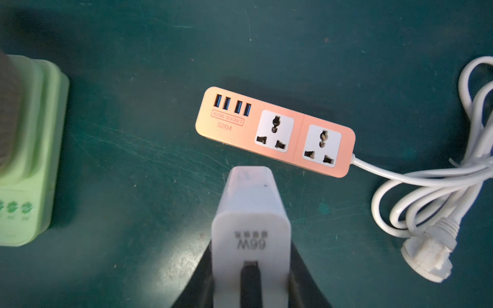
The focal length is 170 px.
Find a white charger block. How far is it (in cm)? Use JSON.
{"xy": [250, 236], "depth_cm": 6.4}
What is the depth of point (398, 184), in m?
0.200
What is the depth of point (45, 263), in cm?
19.2
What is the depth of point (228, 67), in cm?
21.1
